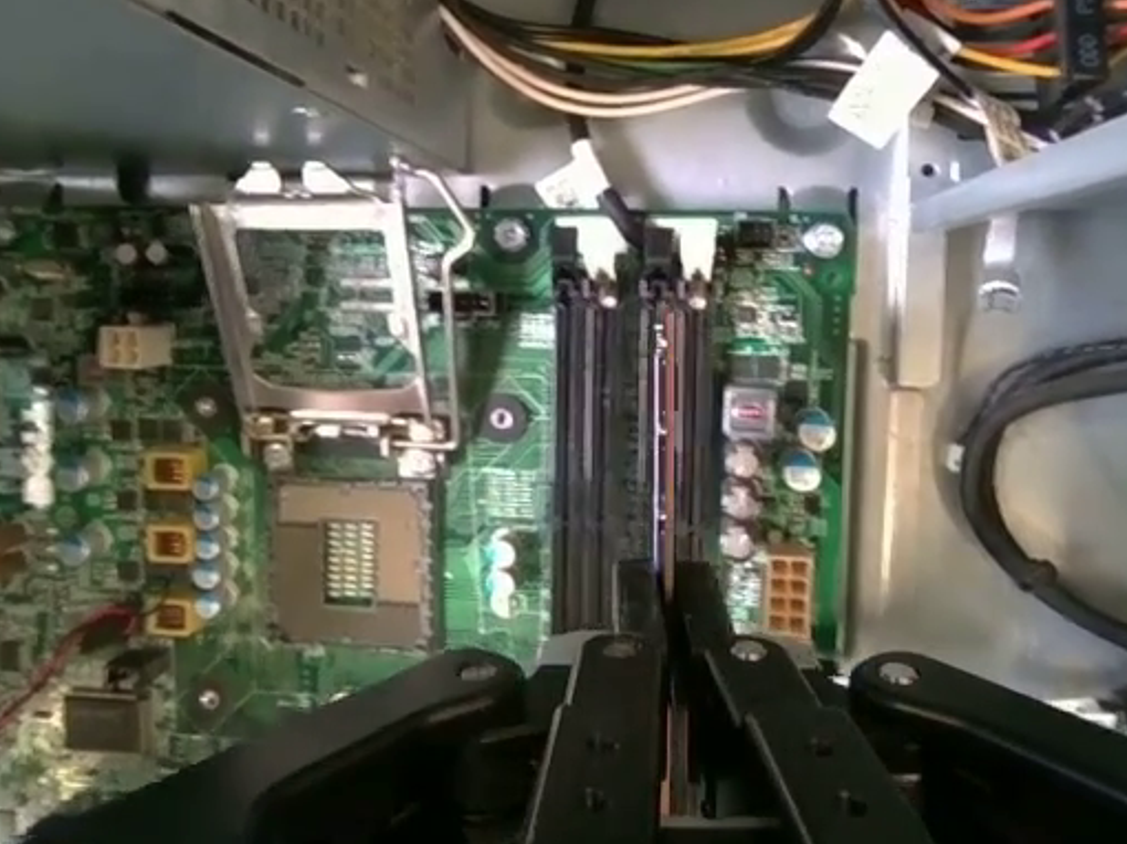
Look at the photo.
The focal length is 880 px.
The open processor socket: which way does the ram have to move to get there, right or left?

left

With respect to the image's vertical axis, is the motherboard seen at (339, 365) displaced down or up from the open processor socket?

up

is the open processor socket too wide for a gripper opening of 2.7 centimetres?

yep

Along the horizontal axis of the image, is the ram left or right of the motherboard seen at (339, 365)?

right

